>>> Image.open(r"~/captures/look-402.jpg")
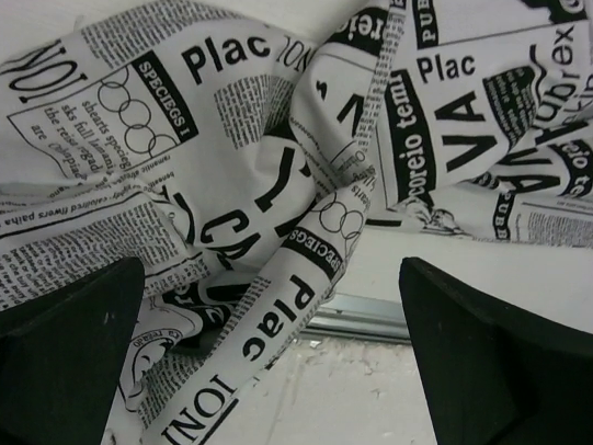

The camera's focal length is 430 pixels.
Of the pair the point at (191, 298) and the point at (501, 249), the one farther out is the point at (501, 249).
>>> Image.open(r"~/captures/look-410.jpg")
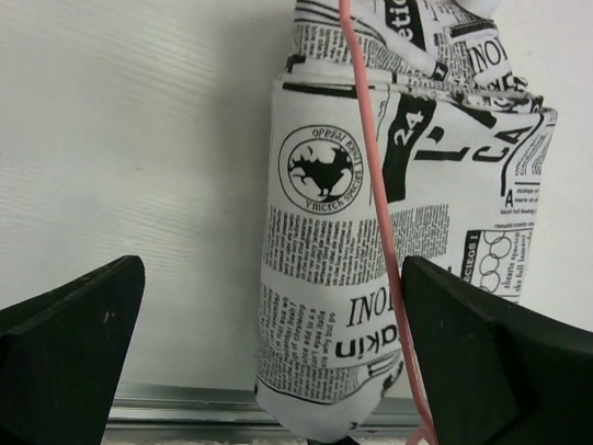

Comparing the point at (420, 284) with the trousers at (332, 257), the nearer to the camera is the point at (420, 284).
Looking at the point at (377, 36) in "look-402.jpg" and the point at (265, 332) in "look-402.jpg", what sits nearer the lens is the point at (265, 332) in "look-402.jpg".
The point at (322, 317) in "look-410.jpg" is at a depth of 9.5 inches.
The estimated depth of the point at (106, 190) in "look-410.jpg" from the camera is 10.2 inches.
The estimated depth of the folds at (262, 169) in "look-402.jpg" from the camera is 10.3 inches.
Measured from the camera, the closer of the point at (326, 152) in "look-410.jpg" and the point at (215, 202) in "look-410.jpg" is the point at (326, 152) in "look-410.jpg".
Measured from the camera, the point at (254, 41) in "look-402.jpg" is 11.2 inches away.
